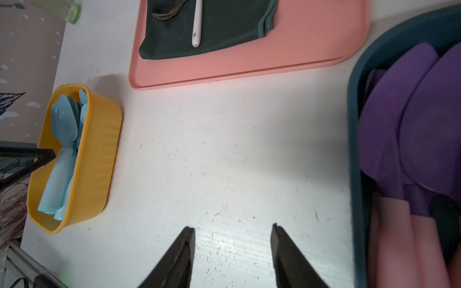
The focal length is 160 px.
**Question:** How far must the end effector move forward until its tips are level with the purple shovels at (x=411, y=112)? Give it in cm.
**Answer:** 6.5

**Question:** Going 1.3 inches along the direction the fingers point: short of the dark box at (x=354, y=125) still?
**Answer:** yes

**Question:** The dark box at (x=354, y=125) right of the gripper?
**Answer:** yes

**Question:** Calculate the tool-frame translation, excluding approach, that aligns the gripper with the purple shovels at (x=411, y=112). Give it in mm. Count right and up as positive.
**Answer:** (145, 50)

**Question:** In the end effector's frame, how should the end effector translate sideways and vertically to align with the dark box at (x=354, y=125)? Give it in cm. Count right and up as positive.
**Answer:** (8.7, 4.7)

